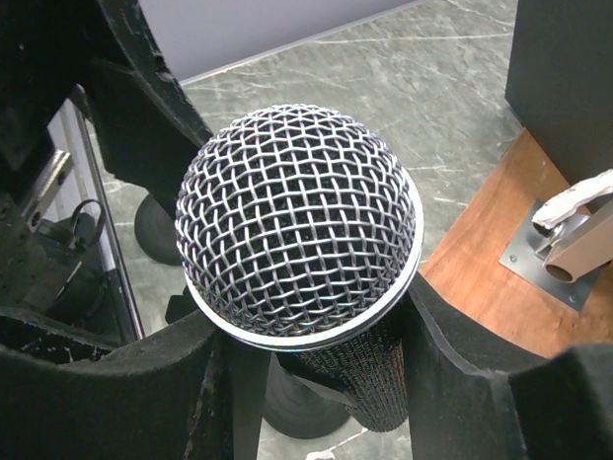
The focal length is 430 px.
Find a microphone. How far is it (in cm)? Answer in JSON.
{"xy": [301, 222], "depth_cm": 8.3}
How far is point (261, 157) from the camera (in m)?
0.09
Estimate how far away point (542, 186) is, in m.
0.53
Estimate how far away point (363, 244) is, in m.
0.09
